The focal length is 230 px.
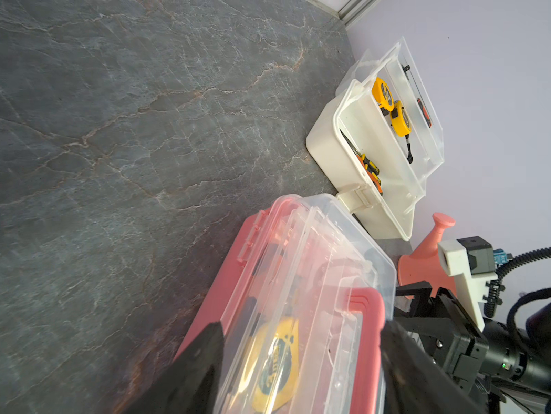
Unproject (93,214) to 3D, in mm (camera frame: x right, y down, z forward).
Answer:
(-145, 5, 202)

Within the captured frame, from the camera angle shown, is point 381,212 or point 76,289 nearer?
point 76,289

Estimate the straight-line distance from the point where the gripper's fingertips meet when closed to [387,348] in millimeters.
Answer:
35

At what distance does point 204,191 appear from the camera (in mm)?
262

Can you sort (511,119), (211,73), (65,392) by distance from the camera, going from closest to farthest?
(65,392) < (211,73) < (511,119)

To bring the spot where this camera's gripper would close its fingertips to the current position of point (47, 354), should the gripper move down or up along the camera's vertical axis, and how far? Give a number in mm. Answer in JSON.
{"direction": "down", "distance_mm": 44}

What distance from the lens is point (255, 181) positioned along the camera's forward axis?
0.309 m

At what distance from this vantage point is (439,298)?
0.252 meters

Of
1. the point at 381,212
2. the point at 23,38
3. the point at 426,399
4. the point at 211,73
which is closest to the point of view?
the point at 426,399

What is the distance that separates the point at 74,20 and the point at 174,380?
290mm

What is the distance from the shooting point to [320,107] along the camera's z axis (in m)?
0.439

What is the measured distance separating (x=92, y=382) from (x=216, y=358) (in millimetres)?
159

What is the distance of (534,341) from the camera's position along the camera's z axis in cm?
20.5

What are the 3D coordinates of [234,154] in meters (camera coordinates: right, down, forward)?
(-0.049, -0.061, 0.296)

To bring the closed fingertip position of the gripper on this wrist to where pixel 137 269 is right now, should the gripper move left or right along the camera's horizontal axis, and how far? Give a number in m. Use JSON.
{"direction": "left", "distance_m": 0.127}

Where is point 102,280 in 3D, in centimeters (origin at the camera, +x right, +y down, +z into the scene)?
(-13.5, 5.4, 19.8)

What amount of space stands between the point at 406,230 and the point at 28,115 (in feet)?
1.663

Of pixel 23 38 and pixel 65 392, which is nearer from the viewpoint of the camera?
pixel 65 392

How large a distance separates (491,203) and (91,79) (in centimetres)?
72.9

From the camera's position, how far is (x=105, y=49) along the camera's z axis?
0.754 ft

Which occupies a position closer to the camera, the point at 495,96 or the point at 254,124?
the point at 254,124

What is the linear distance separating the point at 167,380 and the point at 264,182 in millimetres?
262

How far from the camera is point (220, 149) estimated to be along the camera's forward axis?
285 mm

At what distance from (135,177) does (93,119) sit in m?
0.054

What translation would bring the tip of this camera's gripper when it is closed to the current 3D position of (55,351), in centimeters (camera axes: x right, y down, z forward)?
(-15.9, 4.4, 8.1)

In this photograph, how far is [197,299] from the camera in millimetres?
238

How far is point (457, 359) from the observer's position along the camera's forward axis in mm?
212
